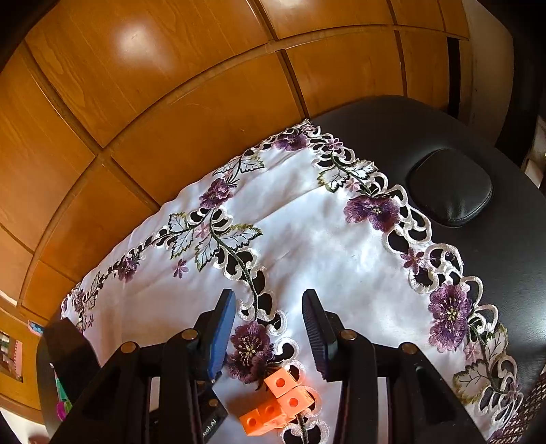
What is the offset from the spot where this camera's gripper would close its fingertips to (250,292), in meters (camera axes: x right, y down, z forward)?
(-0.019, 0.018, 0.078)

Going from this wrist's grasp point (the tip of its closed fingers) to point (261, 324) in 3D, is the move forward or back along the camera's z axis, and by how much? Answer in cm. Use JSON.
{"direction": "forward", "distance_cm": 5.5}

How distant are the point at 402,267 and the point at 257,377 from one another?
0.536 feet

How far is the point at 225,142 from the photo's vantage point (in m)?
0.376

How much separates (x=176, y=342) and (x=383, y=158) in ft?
0.954

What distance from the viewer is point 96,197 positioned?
32.2 centimetres

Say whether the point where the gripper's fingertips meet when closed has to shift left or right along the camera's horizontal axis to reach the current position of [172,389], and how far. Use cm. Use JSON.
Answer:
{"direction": "left", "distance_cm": 3.0}

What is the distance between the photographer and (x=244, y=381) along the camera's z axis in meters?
0.158

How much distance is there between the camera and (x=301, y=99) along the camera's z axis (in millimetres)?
362

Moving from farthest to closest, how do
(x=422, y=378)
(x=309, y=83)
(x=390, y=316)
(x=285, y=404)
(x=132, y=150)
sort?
(x=309, y=83), (x=132, y=150), (x=390, y=316), (x=285, y=404), (x=422, y=378)

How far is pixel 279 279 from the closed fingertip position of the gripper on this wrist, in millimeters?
72

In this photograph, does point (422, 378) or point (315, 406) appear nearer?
point (422, 378)

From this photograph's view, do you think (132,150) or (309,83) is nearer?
(132,150)

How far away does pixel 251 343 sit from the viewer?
0.583ft

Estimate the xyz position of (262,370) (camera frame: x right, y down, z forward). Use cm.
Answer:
(-0.5, 11.6, 15.9)

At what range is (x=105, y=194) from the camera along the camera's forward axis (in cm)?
32.9

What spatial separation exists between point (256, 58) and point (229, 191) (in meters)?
0.258

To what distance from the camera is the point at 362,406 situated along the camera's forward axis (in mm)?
42

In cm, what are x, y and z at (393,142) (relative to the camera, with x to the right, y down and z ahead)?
(18.2, -13.9, 24.3)

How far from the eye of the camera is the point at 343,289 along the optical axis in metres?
0.174

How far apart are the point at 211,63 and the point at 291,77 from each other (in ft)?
0.516

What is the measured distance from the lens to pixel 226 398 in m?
0.153

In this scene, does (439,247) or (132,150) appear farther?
(132,150)

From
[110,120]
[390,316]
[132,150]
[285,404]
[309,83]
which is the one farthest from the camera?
[309,83]

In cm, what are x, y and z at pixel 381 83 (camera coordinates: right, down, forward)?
(29.4, -40.3, 37.3)

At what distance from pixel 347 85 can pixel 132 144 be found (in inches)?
18.55

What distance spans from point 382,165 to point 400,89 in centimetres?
44.5
